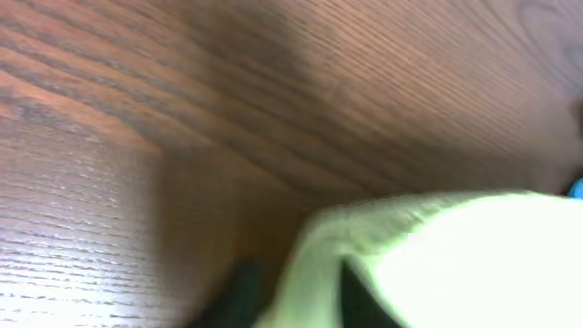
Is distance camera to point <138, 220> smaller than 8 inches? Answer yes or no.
yes
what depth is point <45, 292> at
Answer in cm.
12.8 centimetres
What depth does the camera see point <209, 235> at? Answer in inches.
6.3 inches
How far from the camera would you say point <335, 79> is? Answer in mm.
203 millimetres
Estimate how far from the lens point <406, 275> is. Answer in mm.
207 millimetres
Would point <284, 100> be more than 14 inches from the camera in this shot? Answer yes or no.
no
